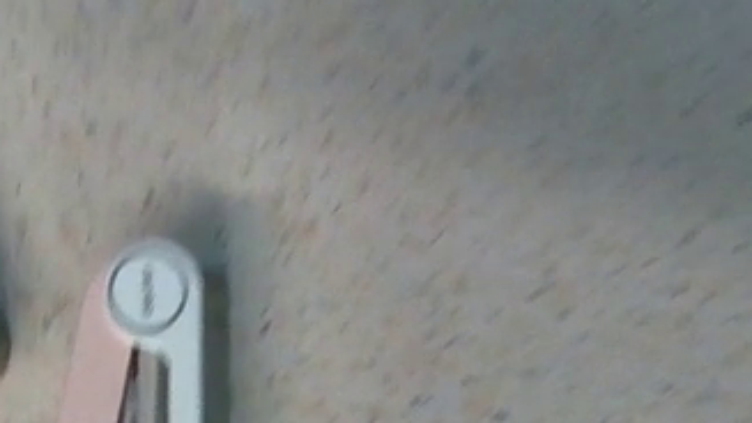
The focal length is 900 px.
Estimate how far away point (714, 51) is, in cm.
23.7
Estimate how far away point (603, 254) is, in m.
0.233
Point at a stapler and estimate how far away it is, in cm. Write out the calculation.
Location: (148, 385)
Edges: (72, 364), (223, 379)
Size in pixels = sqrt((223 - 72)^2 + (379 - 364)^2) = 152 px
True size: about 3.9 cm
Distance from the camera = focal length * true size / size in pixels = 900 * 3.9 / 152 = 23.1 cm
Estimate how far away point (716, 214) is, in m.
0.230
